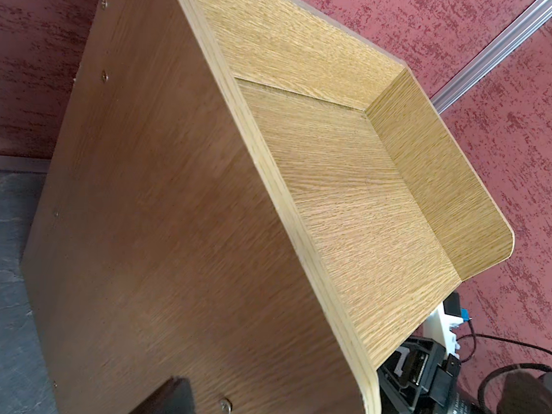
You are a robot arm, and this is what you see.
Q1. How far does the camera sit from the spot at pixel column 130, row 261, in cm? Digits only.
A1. 22.8

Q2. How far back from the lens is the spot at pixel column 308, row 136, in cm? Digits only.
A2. 31.9

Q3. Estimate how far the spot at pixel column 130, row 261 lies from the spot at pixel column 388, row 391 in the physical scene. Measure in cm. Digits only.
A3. 23.2

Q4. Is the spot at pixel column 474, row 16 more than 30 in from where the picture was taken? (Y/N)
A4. N

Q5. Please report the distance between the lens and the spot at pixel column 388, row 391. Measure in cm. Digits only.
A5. 28.2

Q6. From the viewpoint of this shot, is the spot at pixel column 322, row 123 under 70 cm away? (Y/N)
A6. Y

